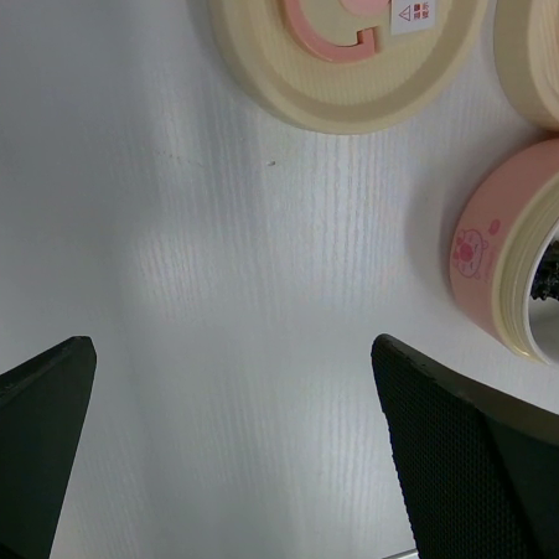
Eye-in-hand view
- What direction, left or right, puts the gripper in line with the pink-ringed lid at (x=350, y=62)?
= right
